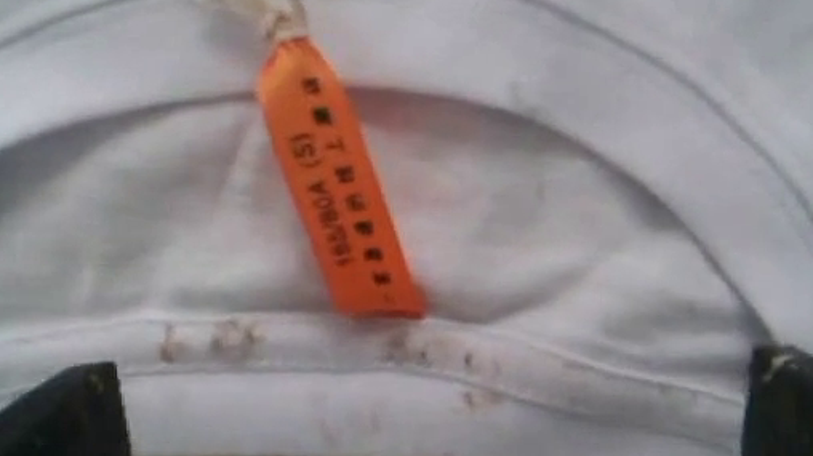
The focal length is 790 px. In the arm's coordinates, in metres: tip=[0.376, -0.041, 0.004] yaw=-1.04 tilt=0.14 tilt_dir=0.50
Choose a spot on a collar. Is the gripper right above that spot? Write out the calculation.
Collar: pixel (442, 384)
Going straight down, the gripper lands at: (431, 340)
Offset right in the picture ≈ 0.002 m
Offset up in the picture ≈ -0.009 m
Picture right, in the arm's axes = (cos(yaw), sin(yaw)) = (cos(-1.04), sin(-1.04)) = (0.506, -0.862)
Picture up, in the arm's axes = (-sin(yaw), cos(yaw)) = (0.862, 0.506)
Move = offset right * picture right + offset up * picture up = 0.002 * (0.506, -0.862) + (-0.009) * (0.862, 0.506) = (-0.007, -0.006) m
Target = tip + move = (0.376, -0.041) + (-0.007, -0.006) = (0.369, -0.047) m
Length of the move = sqrt((-0.007)^2 + (-0.006)^2) = 0.009 m
Lined up (within 0.02 m)? 0.009 < 0.02, so yes
